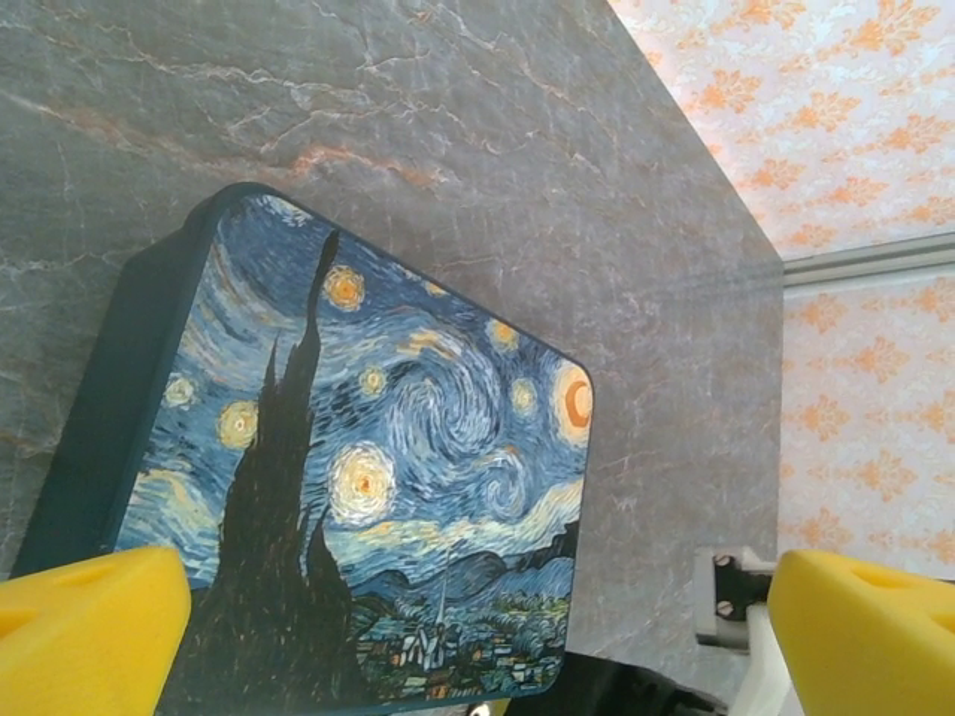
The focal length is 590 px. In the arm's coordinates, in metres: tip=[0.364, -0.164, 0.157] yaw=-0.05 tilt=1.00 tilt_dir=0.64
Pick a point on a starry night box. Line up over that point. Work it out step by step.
Starry night box: pixel (352, 451)
Where the gripper would land: (255, 529)
Offset right in the picture: about 0.028 m
Offset up in the picture: about 0.017 m
Picture right, in the arm's axes = (cos(yaw), sin(yaw)) = (cos(-0.05), sin(-0.05)) = (0.999, -0.050)
Picture up, in the arm's axes = (-sin(yaw), cos(yaw)) = (0.050, 0.999)
Move = offset right * picture right + offset up * picture up = 0.028 * (0.999, -0.050) + 0.017 * (0.050, 0.999) = (0.029, 0.016) m
New position = tip + move = (0.364, -0.164) + (0.029, 0.016) = (0.393, -0.148) m
Length of the move = sqrt(0.029^2 + 0.016^2) = 0.033 m
Already lined up (within 0.02 m)? 0.033 >= 0.02, so no
